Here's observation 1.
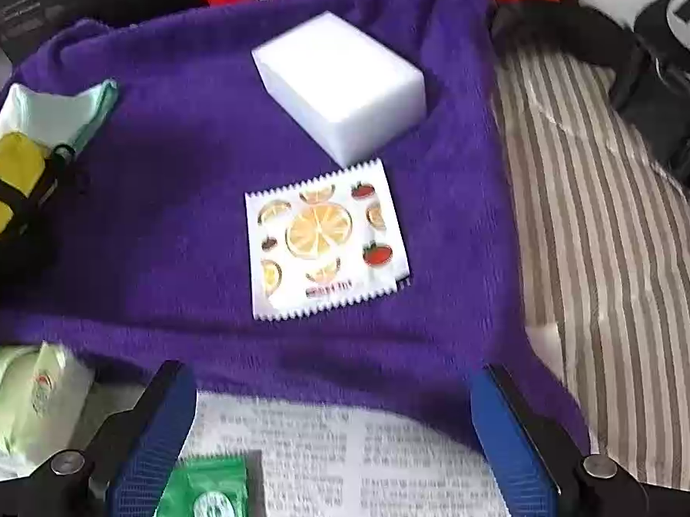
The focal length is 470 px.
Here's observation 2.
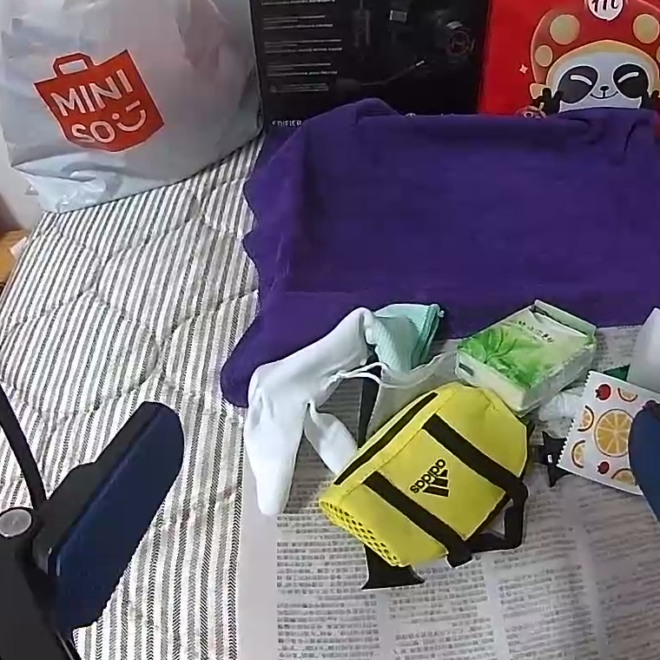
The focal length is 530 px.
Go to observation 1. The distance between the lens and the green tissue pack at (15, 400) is 14.7cm.
